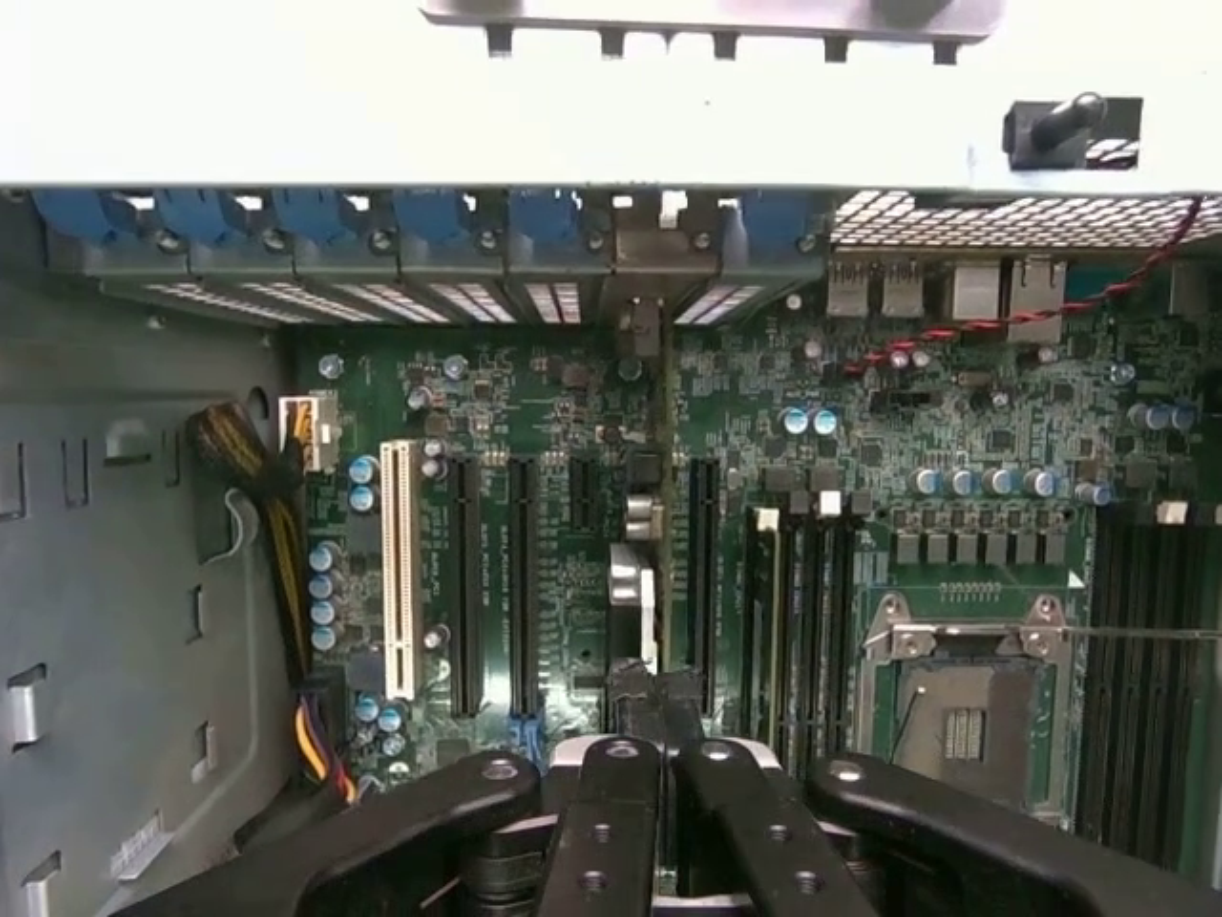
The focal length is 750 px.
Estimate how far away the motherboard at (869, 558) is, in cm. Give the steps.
Physical size ≈ 30.2 cm
Endpoints: (312, 564), (1183, 555)
Size in the image = √((1183 − 312)² + (564 − 555)²) = 871 px
Distance = focal length × physical size ÷ size in the image = 750 × 30.2 ÷ 871 = 26.0 cm
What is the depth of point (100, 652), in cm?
16.1
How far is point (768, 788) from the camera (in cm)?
9.9
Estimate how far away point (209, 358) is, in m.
0.20
